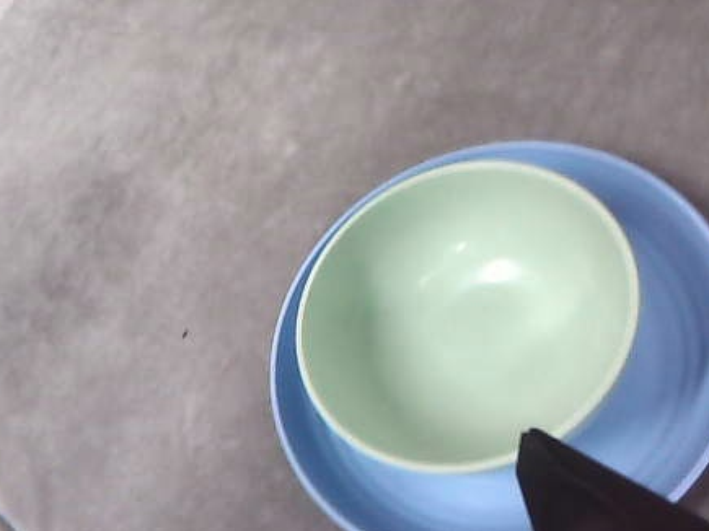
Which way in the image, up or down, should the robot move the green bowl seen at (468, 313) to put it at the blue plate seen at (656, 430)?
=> down
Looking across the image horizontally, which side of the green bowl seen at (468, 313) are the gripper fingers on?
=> left
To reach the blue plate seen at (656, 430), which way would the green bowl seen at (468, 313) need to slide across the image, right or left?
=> right
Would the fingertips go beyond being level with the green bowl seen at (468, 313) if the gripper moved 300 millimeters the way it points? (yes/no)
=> yes
